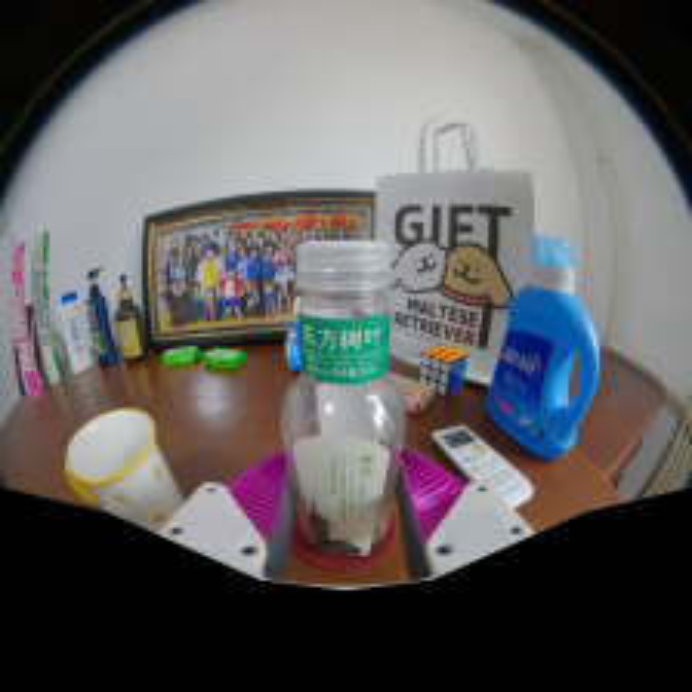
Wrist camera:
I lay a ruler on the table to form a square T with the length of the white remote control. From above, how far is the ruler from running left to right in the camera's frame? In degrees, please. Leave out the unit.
16
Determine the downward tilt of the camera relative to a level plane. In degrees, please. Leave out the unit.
21
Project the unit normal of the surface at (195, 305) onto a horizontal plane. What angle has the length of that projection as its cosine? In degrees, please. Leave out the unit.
10
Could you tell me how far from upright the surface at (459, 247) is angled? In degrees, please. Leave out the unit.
2
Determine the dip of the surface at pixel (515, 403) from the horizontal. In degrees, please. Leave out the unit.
87
